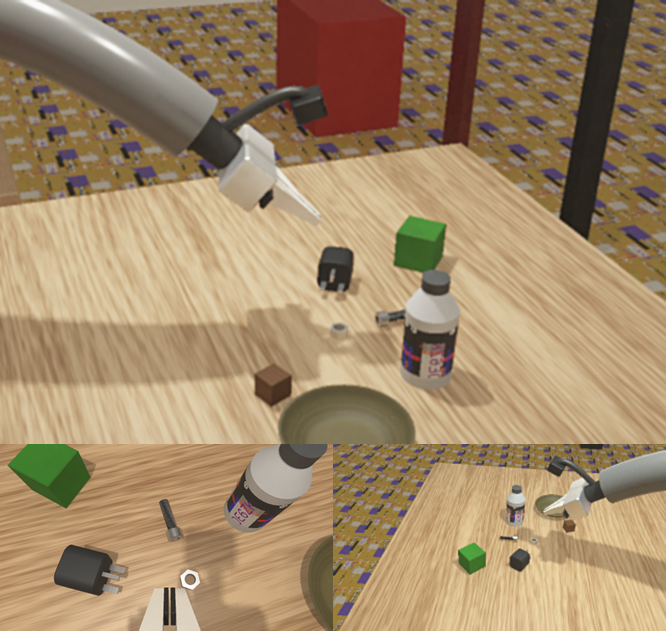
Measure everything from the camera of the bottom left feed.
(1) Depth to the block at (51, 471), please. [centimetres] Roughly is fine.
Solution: Depth: 23 centimeters.
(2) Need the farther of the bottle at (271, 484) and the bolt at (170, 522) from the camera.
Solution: That's the bolt.
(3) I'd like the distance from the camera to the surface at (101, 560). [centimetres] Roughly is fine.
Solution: The depth is 21 centimeters.
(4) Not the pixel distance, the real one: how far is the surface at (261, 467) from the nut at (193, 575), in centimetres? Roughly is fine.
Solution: About 13 centimeters apart.
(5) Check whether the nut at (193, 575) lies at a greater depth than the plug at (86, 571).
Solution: Yes.
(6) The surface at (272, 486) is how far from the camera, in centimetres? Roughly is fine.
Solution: The depth is 19 centimeters.
